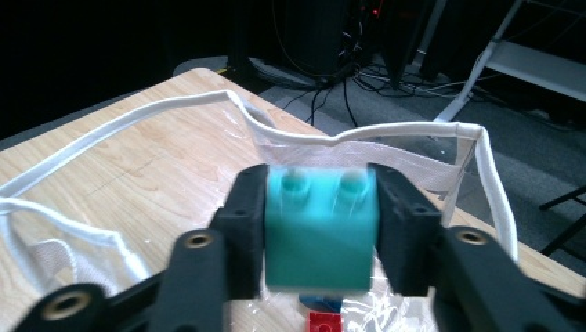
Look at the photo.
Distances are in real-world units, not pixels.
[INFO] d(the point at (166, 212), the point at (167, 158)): 0.1 m
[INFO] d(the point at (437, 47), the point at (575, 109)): 0.8 m
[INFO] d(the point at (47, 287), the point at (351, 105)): 1.6 m
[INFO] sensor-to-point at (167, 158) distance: 0.4 m
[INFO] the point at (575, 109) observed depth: 1.6 m
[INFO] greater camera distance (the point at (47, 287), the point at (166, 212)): the point at (166, 212)
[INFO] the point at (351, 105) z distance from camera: 1.6 m
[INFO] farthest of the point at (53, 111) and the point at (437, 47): the point at (437, 47)
